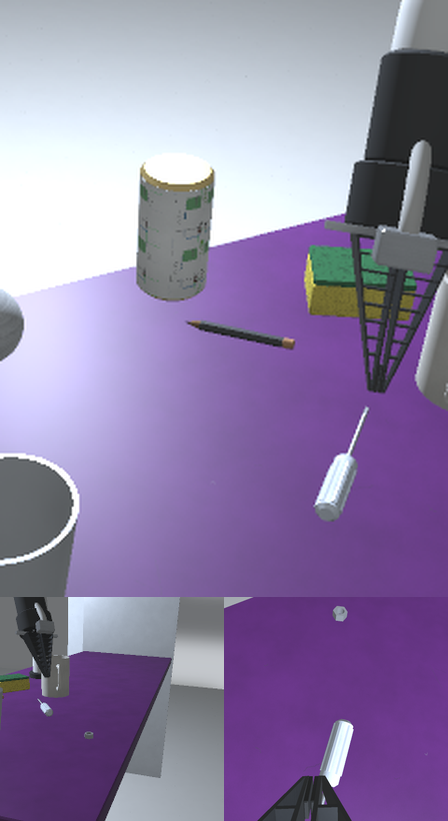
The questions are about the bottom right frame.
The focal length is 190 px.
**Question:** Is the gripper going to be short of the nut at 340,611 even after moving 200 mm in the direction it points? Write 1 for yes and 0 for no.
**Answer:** 0

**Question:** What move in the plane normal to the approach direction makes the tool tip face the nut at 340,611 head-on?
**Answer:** 20 mm to the right / 136 mm up.

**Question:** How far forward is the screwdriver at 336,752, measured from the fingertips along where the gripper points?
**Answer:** Approximately 66 mm.

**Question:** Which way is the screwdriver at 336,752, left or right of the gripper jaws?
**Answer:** Right.

